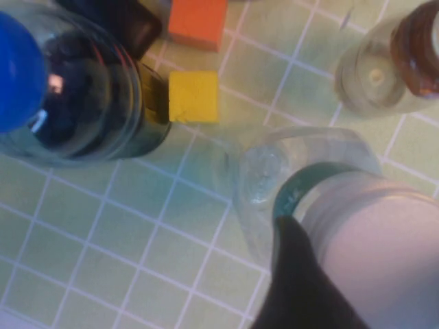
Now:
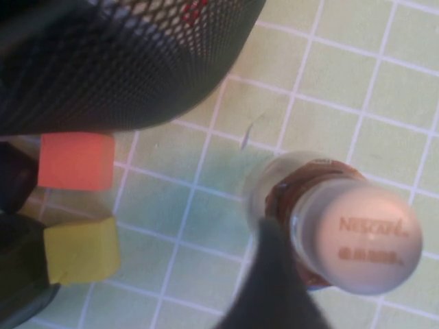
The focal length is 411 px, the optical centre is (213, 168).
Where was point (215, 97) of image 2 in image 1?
out of view
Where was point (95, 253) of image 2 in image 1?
[209, 96]
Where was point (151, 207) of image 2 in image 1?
[248, 75]
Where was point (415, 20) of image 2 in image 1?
out of view
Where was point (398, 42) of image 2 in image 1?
out of view
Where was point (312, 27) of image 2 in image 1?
out of view
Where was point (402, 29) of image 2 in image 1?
out of view
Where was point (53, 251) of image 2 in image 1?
[177, 90]
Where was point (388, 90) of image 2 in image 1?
out of view
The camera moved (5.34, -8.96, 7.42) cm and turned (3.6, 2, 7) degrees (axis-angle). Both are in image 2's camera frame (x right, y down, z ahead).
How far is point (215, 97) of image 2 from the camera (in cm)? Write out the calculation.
In image 1: out of view, so can't triangulate
Depth ≈ 29.6 cm
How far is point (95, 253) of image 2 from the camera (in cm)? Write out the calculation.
In image 1: (209, 96)
Lens distortion: small
Corrected for the turn = (209, 96) rotated by (-3.6, -2, -7) degrees = (188, 124)
Shift in y = 124 - 253 = -129 px
Pixels from centre = 124 - 168 = -44 px
Depth = (focal length × move down - pixels from centre × move ahead) / shift = (411 × (-8.96) - (-44) × 7.42) / (-129) = (-3682.56 - (-326.48)) / (-129) = -3356.08 / (-129) = 26.0 cm
